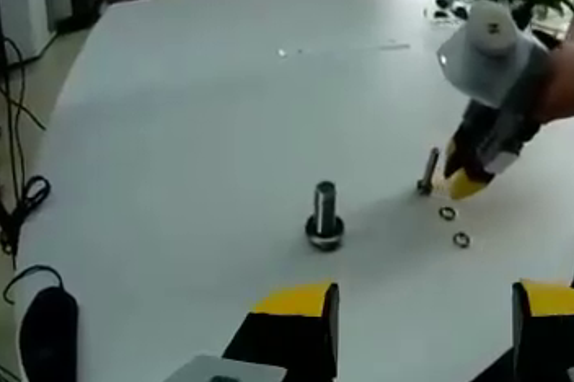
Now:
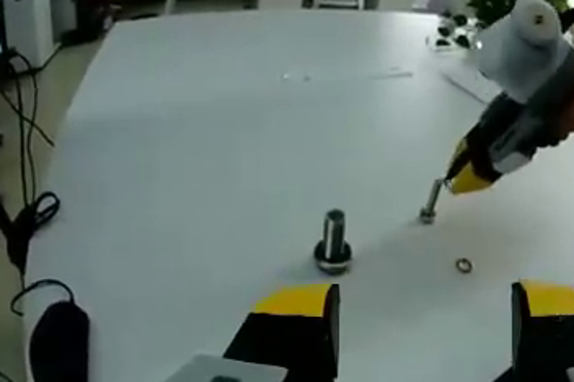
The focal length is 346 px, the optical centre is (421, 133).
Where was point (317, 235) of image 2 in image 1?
[308, 210]
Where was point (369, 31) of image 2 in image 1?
[366, 5]
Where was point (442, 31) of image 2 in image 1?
[440, 3]
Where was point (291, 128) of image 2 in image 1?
[284, 101]
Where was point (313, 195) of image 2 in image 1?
[307, 169]
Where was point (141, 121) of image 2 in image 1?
[133, 101]
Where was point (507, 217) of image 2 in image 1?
[507, 191]
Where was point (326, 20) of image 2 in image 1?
out of view
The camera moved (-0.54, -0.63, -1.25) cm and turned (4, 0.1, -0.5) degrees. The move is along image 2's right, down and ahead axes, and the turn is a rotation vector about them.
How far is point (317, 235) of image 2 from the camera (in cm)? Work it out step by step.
In image 1: (308, 210)
Lens distortion: too large to triangulate
Depth by eye ≈ 34.0 cm
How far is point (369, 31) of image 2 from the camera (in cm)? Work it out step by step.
In image 1: (366, 5)
Lens distortion: too large to triangulate
Depth by eye ≈ 103.8 cm
